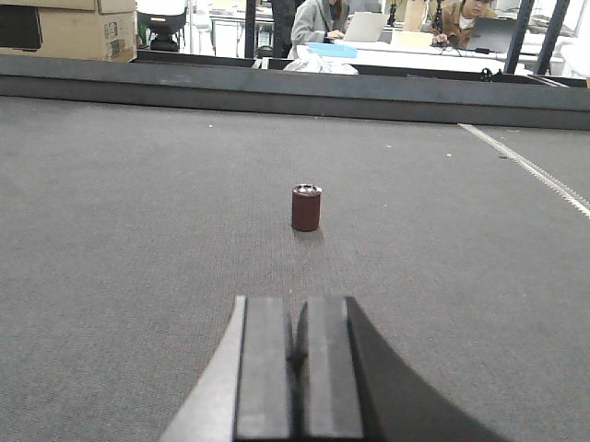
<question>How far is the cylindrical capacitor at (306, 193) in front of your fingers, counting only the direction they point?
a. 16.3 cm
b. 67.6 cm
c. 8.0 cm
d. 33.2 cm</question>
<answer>d. 33.2 cm</answer>
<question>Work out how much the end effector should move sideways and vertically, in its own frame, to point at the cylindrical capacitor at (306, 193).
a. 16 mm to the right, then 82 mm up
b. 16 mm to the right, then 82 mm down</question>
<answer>b. 16 mm to the right, then 82 mm down</answer>
